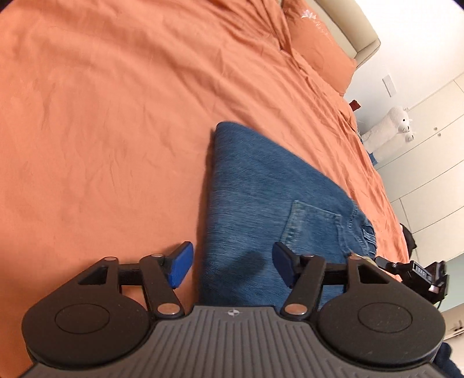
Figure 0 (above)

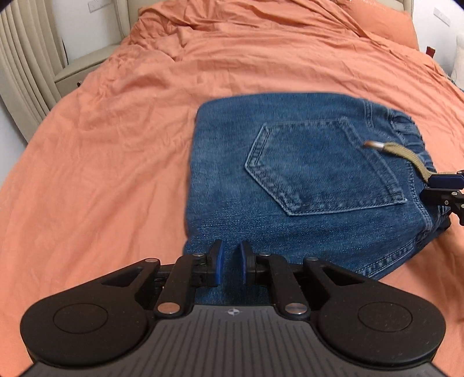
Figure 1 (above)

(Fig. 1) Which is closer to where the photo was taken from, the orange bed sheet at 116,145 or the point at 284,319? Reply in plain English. The point at 284,319 is closer.
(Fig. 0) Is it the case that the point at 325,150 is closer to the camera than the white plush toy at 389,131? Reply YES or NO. YES.
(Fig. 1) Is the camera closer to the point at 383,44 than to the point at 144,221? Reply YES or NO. NO.
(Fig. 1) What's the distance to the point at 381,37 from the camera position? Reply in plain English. 25.9 inches, roughly.
